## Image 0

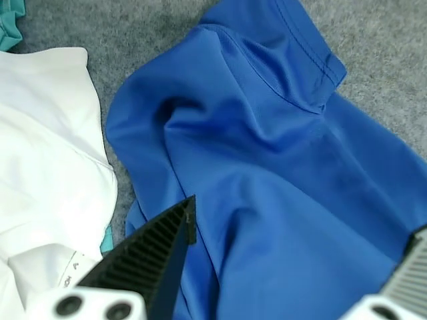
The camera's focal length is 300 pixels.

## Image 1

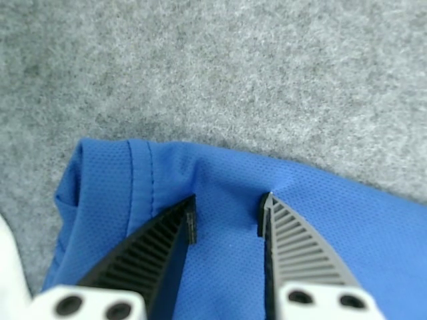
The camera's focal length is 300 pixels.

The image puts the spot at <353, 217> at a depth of 13.3 cm.
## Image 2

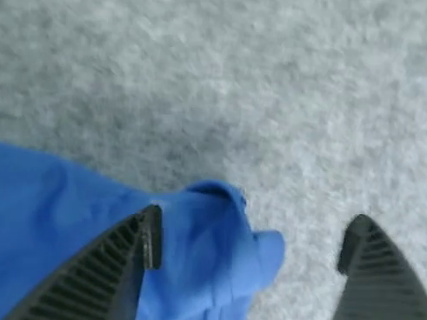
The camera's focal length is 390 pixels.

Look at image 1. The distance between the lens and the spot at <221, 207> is 12.9 cm.
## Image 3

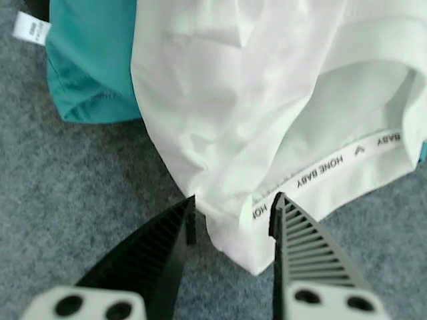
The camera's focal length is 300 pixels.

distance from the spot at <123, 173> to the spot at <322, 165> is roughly 10.7 cm
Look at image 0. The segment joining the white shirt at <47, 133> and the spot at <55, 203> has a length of 5.0 cm.
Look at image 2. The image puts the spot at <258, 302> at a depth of 16.8 cm.
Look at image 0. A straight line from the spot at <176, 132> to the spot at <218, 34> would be 7.6 cm long.
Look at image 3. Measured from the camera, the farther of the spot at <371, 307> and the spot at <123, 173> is the spot at <123, 173>.
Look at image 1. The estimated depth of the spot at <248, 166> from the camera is 12.6 cm.
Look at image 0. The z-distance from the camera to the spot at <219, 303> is 23.0 cm.
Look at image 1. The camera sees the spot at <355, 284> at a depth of 7.9 cm.
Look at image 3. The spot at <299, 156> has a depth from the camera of 16.4 cm.
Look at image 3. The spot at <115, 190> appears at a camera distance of 16.3 cm.
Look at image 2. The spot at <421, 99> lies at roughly 16.6 cm from the camera.
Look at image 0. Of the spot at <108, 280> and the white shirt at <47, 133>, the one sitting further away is the white shirt at <47, 133>.
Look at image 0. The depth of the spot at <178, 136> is 21.9 cm.
